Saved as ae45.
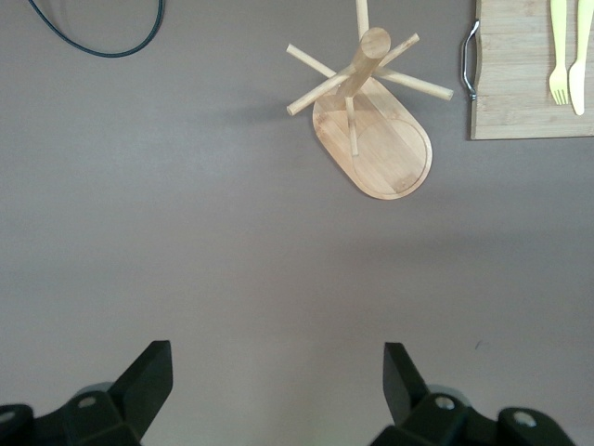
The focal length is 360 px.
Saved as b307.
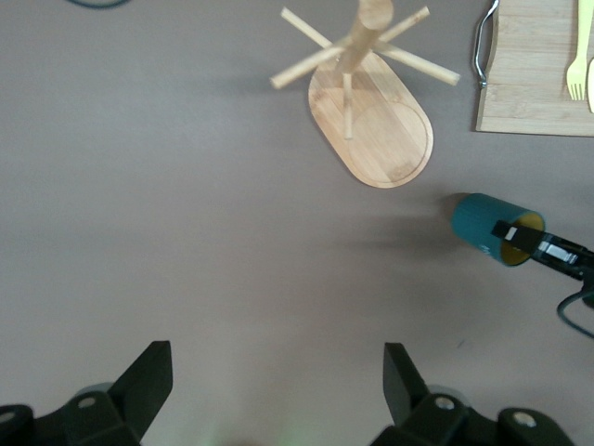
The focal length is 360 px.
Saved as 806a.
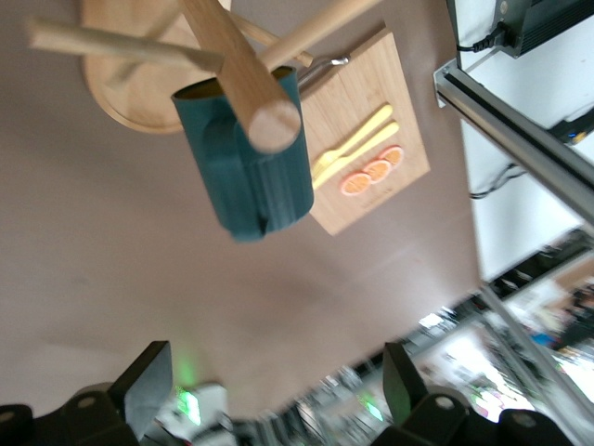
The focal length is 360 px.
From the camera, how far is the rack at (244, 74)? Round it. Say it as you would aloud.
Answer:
sixteen centimetres
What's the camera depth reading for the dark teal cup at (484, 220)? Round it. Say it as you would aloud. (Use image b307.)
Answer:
forty-nine centimetres
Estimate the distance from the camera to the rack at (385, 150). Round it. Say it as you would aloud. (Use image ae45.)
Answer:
fifty-eight centimetres
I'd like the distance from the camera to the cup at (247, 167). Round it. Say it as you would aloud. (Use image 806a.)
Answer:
nineteen centimetres
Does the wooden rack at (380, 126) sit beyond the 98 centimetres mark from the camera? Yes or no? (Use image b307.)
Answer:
no
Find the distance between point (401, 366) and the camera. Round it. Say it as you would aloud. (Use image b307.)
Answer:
thirteen centimetres
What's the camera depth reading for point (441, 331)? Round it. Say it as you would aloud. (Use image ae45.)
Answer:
sixty-four centimetres
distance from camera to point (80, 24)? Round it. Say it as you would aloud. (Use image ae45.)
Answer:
fifty-six centimetres
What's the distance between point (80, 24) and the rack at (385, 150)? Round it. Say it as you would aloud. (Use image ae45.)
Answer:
fifty-two centimetres
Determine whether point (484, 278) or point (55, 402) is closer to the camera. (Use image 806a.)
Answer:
point (55, 402)
